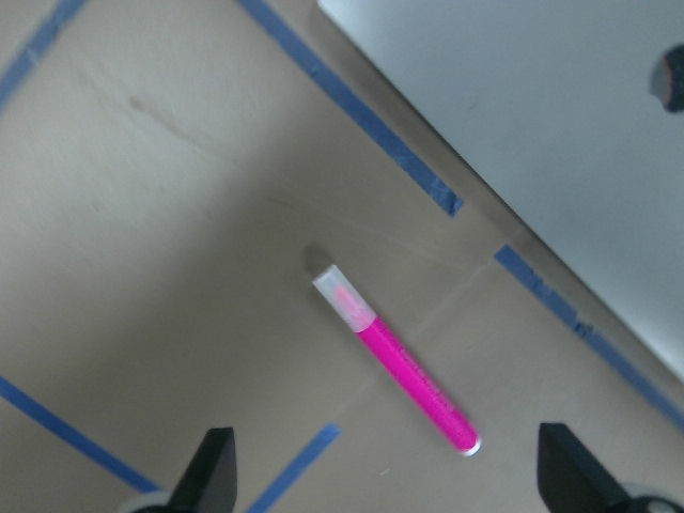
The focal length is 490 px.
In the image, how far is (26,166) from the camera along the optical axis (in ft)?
0.91

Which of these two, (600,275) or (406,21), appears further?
(600,275)

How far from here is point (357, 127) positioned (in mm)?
278

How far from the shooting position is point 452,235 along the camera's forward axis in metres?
0.29

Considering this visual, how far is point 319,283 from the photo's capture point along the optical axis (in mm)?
296

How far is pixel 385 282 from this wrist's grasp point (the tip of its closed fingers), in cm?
14.4

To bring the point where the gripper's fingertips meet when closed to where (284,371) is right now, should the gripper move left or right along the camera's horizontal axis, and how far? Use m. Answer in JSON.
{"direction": "left", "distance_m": 0.051}

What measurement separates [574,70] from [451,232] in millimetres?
108

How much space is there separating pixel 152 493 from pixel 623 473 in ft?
1.03

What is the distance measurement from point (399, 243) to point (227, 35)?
14.9cm

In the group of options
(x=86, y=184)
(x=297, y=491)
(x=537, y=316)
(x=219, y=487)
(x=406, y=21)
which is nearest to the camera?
(x=219, y=487)

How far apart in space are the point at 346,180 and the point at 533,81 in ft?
0.37

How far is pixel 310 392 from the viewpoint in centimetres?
31.3

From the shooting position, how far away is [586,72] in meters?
0.27

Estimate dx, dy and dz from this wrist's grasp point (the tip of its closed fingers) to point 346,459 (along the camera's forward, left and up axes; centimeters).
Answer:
(16.4, 1.2, -7.5)

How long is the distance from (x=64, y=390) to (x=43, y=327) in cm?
4.3

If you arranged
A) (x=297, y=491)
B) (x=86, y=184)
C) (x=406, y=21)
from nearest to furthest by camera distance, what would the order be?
(x=406, y=21), (x=86, y=184), (x=297, y=491)

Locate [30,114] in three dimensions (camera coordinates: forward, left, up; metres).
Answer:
(0.272, 0.175, 0.078)

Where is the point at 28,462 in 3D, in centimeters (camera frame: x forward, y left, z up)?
(31.9, 20.6, -13.4)

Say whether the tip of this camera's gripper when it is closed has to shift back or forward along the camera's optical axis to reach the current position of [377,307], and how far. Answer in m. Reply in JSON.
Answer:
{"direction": "forward", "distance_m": 0.140}

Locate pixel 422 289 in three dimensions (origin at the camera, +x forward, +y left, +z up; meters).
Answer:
(0.299, -0.046, -0.020)

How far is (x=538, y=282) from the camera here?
29.9 cm

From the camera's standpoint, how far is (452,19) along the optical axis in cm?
25.9

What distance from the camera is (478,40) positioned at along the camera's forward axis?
0.858 ft

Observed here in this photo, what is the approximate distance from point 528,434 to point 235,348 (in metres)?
0.20

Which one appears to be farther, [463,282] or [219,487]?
[463,282]

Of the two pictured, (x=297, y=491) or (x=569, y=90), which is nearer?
(x=569, y=90)
